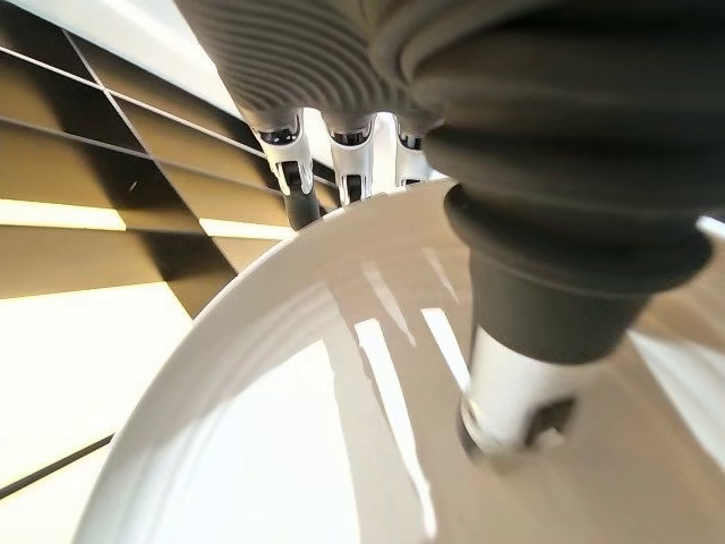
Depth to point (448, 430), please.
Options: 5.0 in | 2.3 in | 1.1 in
5.0 in
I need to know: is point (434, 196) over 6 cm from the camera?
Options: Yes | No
Yes
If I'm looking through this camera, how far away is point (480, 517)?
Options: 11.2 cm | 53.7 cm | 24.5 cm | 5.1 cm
11.2 cm
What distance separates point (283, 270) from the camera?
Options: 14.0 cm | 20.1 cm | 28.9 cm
14.0 cm
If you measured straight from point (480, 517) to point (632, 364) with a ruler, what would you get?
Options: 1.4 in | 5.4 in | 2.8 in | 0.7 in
2.8 in
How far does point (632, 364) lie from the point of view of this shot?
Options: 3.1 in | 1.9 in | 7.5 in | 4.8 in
4.8 in
